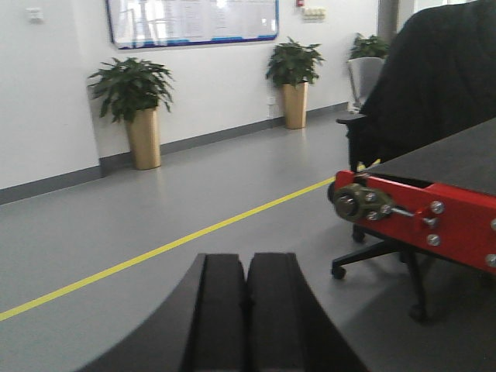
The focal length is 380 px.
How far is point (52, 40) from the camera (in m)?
2.974
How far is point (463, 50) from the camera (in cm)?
158.1
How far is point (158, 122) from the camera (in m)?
3.552
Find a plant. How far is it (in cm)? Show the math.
Location: (133, 85)
Opposite edges: (93, 89), (169, 89)
Span in the image = 169 − 93 = 76 px
Actual span ≈ 62.1 cm
Depth = focal length × actual span ÷ span in the image = 380 × 62.1 ÷ 76 = 310.5 cm
